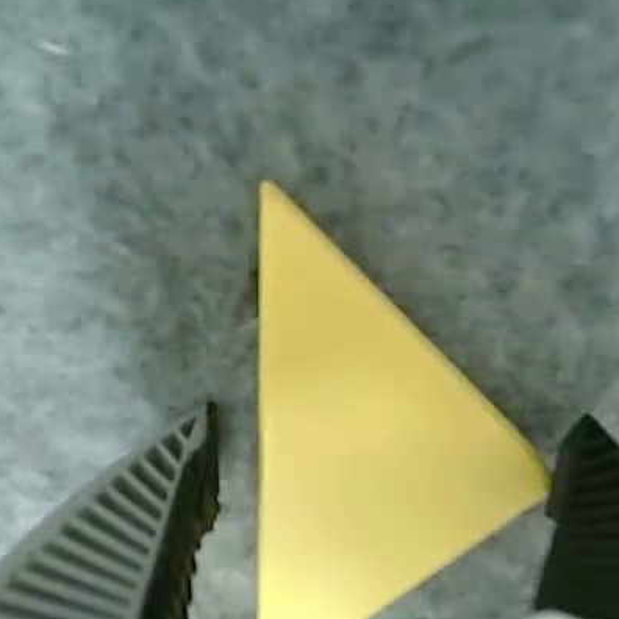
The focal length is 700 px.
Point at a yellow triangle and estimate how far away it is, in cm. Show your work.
Pixel: (393, 469)
Endpoints: (262, 435), (521, 436)
Size in pixels = √((521 - 262)² + (436 - 435)²) = 259 px
Real size ≈ 4.3 cm
Depth = focal length · real size / size in pixels = 700 · 4.3 / 259 = 11.6 cm
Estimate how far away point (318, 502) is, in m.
0.121
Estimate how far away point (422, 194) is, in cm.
11.2
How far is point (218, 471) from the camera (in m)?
0.131
